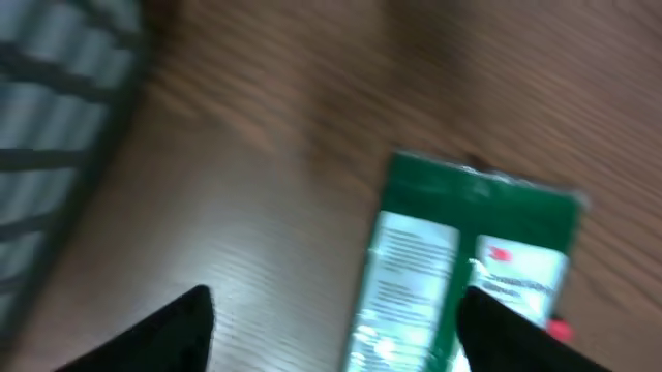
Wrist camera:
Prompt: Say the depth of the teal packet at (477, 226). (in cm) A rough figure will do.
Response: roughly 23cm

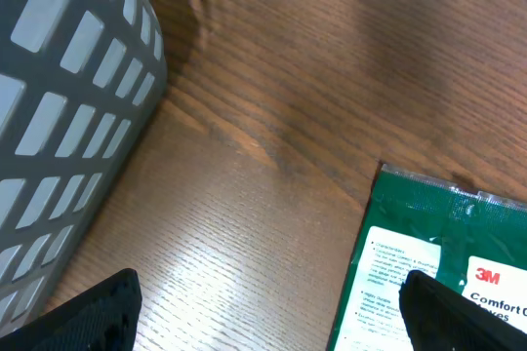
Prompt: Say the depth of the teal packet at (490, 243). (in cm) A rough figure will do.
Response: roughly 21cm

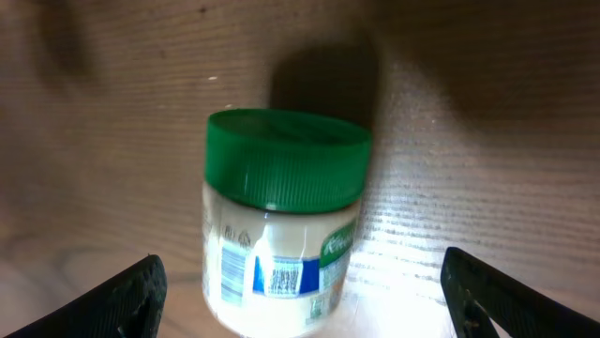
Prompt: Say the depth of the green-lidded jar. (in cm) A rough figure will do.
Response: roughly 10cm

